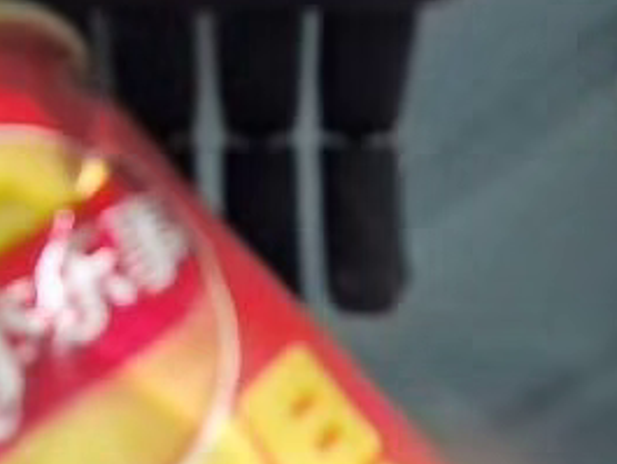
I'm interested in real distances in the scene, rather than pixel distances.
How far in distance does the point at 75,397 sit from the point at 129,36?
68 millimetres

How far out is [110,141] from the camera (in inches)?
3.90

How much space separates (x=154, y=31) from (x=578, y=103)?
0.438 m

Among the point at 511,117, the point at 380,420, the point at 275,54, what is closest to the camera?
the point at 380,420

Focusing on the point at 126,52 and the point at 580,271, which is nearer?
the point at 126,52

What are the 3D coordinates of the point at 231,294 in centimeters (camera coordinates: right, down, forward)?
(-1.1, 0.8, 9.6)

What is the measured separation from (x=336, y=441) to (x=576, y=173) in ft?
1.563

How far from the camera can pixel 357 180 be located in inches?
5.46

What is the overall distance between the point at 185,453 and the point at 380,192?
70 millimetres

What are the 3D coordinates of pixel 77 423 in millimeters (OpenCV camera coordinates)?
(-27, 22, 84)

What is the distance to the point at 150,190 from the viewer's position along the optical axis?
98 millimetres

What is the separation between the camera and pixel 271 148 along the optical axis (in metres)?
0.152

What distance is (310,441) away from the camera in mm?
91

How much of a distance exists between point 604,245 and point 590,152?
0.074 metres

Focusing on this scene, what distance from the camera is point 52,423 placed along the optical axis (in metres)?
0.084

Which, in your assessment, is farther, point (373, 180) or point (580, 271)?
point (580, 271)

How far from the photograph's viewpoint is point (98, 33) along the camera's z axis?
0.411 feet

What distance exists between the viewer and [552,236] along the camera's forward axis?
0.551m

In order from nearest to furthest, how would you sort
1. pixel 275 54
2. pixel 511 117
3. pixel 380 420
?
1. pixel 380 420
2. pixel 275 54
3. pixel 511 117

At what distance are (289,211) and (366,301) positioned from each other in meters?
0.027

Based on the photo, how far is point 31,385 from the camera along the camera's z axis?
0.279ft

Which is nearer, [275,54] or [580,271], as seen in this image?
[275,54]

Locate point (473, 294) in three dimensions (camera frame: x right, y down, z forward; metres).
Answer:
(0.132, 0.048, 0.596)
